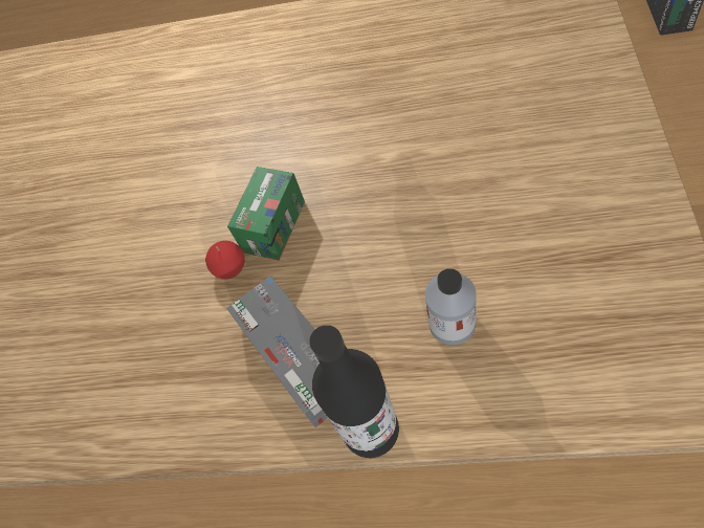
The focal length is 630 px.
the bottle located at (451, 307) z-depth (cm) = 78.5
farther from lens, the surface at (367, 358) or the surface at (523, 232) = surface at (523, 232)
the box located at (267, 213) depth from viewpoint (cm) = 93.5
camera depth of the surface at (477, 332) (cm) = 87.2
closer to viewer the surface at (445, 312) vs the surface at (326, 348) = surface at (326, 348)
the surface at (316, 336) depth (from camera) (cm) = 57.5
